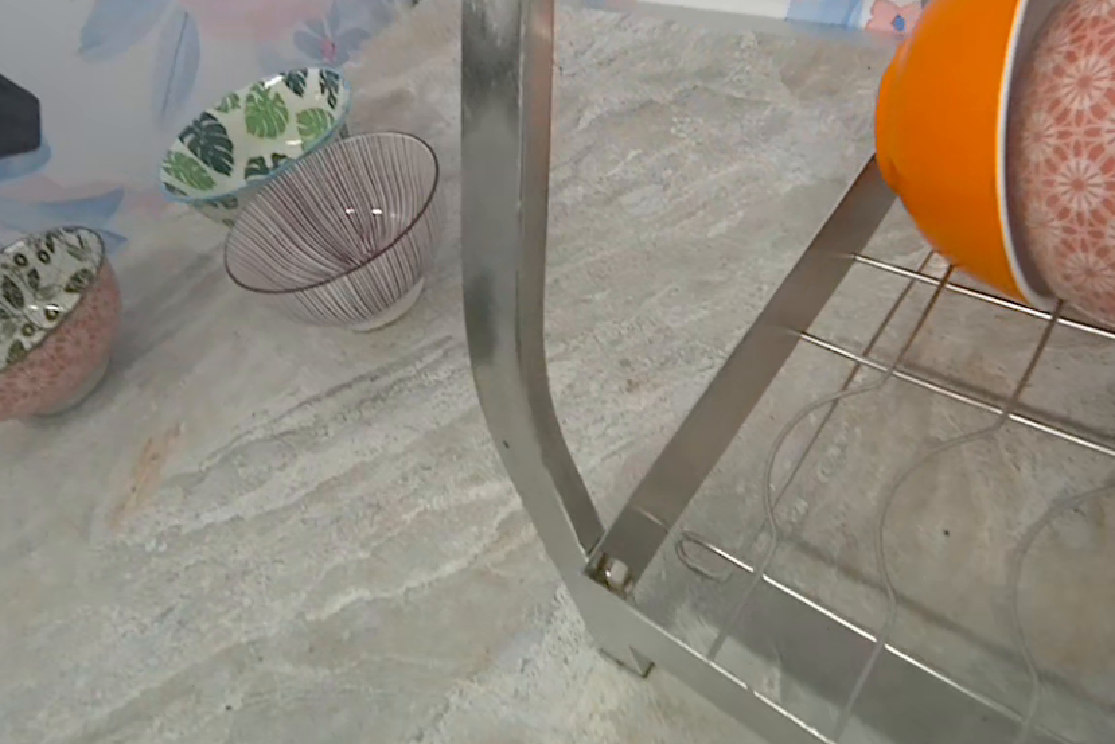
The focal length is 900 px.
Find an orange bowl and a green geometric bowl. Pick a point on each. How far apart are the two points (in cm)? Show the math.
Orange bowl: pixel (946, 82), depth ~ 27.2 cm
Green geometric bowl: pixel (283, 116), depth ~ 58.4 cm
Difference in the image plane ~ 30.4 cm
Depth difference = 58.4 - 27.2 = 31.2 cm
Total distance = sqrt(difference in the image plane**2 + depth difference**2) = sqrt(30.4**2 + 31.2**2) = 43.6 cm
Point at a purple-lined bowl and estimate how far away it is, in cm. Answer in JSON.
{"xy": [327, 244], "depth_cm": 49.5}
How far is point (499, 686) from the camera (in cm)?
31.4
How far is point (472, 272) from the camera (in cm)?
21.4
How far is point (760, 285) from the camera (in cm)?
40.7
